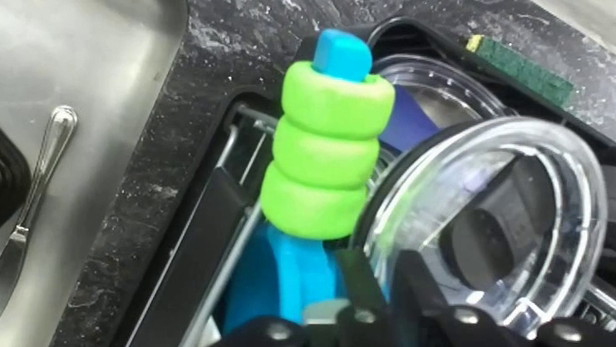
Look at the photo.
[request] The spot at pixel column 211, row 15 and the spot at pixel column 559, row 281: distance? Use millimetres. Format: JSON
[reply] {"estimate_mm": 265}
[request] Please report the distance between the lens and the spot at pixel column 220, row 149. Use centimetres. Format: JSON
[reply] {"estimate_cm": 34.5}
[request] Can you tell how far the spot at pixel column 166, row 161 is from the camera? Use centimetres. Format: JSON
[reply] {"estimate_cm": 39.0}
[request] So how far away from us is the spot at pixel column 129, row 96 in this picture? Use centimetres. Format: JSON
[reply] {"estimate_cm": 49.5}
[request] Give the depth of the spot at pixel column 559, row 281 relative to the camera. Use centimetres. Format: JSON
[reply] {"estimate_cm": 19.6}
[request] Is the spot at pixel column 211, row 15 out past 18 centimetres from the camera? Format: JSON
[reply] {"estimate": true}
